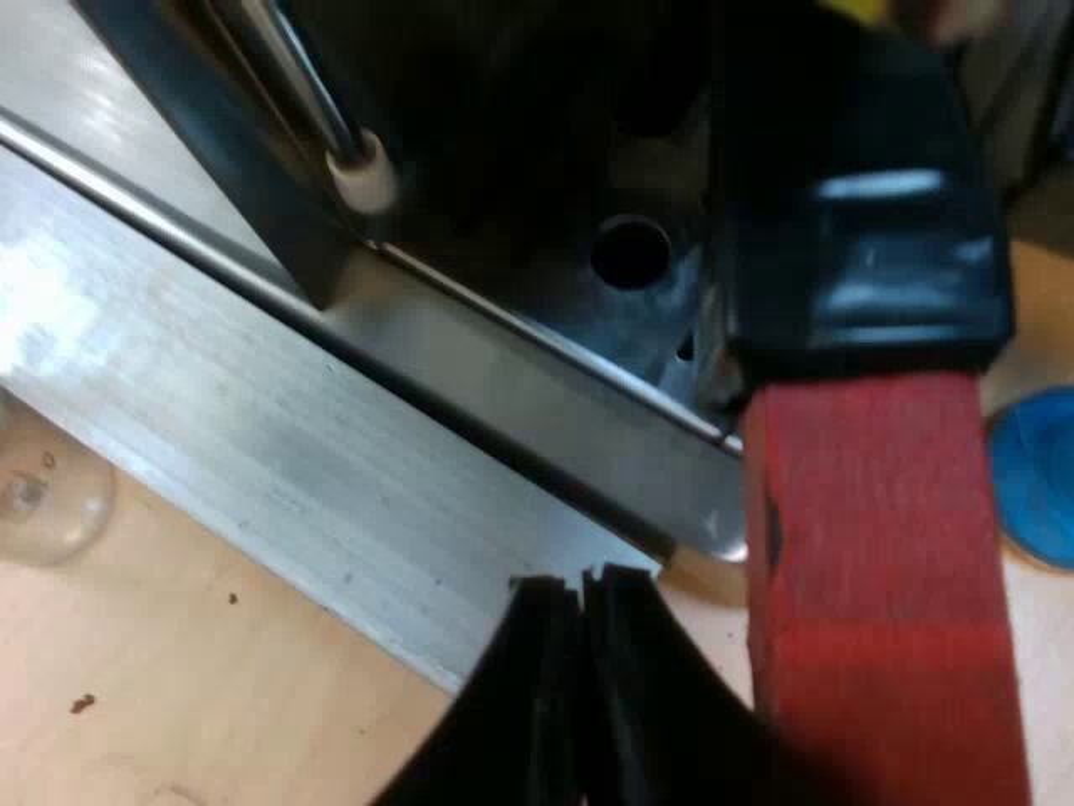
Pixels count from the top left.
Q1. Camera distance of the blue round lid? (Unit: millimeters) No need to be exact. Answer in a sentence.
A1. Looking through the camera, the blue round lid is about 264mm away.

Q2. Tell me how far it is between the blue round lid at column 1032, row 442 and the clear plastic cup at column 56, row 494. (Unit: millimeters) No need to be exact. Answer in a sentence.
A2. The distance of the blue round lid at column 1032, row 442 from the clear plastic cup at column 56, row 494 is about 254mm.

